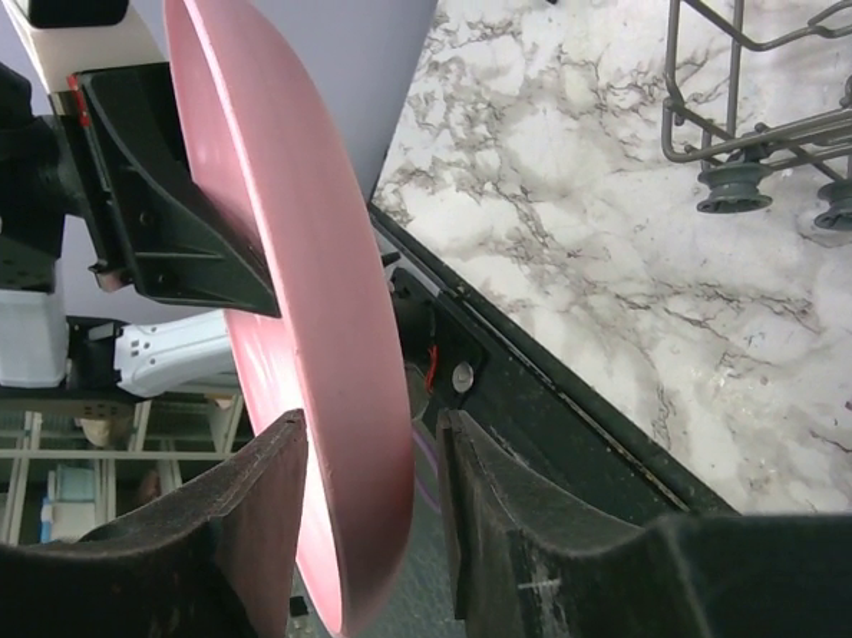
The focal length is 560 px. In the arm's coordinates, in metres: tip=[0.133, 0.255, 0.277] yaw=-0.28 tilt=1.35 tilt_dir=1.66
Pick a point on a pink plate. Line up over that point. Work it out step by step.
Pink plate: at (267, 151)
Going straight down, the gripper lands at: (831, 455)
Error right in the picture: about 0.047 m (measured in the arm's xy plane; from this camera angle, the point appears left of the landing spot)
Error up in the picture: about 0.038 m
Picture right, in the arm's axes = (cos(yaw), sin(yaw)) = (cos(-0.28), sin(-0.28)) = (0.961, -0.276)
Picture up, in the arm's axes = (-sin(yaw), cos(yaw)) = (0.276, 0.961)
Move = error right * picture right + error up * picture up = 0.047 * (0.961, -0.276) + 0.038 * (0.276, 0.961) = (0.056, 0.024) m
Goal = tip + move = (0.133, 0.255) + (0.056, 0.024) = (0.189, 0.279) m
Length of the move = sqrt(0.056^2 + 0.024^2) = 0.061 m
Lined up before the move (within 0.02 m)? 0.061 >= 0.02, so no
